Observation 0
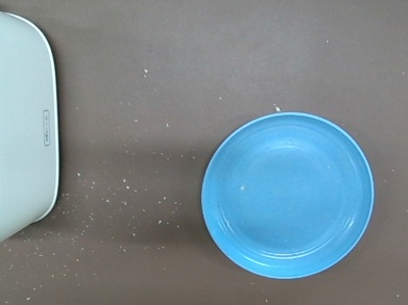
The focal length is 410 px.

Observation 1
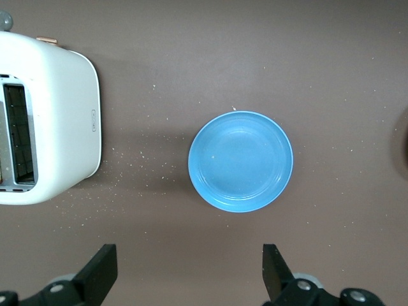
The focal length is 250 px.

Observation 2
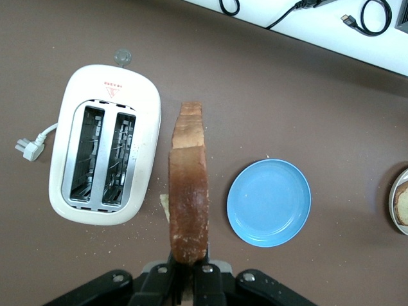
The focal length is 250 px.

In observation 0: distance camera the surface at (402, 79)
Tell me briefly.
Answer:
The surface at (402, 79) sits about 0.460 metres away.
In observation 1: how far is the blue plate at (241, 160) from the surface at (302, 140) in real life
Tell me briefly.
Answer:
Somewhere around 0.129 metres.
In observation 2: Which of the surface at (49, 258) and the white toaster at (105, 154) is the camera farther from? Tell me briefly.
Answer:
The surface at (49, 258) is further away.
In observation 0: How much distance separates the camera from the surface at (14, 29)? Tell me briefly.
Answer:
Close to 0.396 metres.
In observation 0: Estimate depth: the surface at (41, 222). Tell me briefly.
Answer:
The surface at (41, 222) sits about 0.500 metres away.
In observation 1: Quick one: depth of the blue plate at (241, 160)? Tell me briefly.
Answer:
Roughly 0.485 metres.
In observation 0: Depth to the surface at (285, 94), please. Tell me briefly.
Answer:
0.468 metres.
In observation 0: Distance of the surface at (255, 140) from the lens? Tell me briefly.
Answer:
Around 0.464 metres.
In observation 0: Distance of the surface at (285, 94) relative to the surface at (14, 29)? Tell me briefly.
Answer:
Around 0.282 metres, point to point.
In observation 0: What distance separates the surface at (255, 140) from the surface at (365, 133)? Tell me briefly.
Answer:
Somewhere around 0.133 metres.
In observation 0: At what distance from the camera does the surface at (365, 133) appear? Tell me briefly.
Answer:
Somewhere near 0.470 metres.
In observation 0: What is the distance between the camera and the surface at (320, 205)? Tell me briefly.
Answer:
0.474 metres from the camera.
